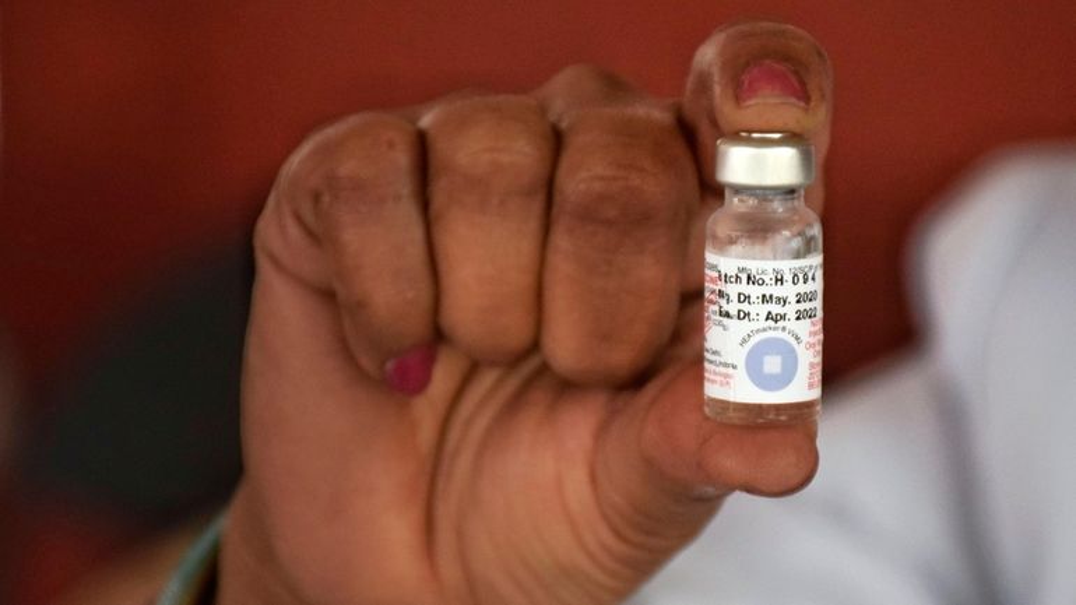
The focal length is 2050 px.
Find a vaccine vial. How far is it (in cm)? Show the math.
Pixel: (762, 284)
Endpoints: (762, 424), (765, 133)
Size in the image = √((765 − 762)² + (424 − 133)²) = 291 px
Physical size ≈ 3.9 cm
Depth = focal length × physical size / size in the image = 2050 × 3.9 / 291 = 27.5 cm
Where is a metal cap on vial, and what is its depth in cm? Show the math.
Pixel: (765, 161)
Endpoints: (717, 159), (813, 162)
Size in the image = √((813 − 717)² + (162 − 159)²) = 96 px
Physical size ≈ 1.3 cm
Depth = focal length × physical size / size in the image = 2050 × 1.3 / 96 = 27.8 cm
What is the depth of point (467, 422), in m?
0.338
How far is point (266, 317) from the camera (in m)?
0.337
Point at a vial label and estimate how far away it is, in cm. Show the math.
Pixel: (763, 330)
Endpoints: (760, 260), (765, 403)
Size in the image = √((765 − 760)² + (403 − 260)²) = 143 px
Physical size ≈ 1.9 cm
Depth = focal length × physical size / size in the image = 2050 × 1.9 / 143 = 27.2 cm
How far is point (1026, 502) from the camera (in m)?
0.390
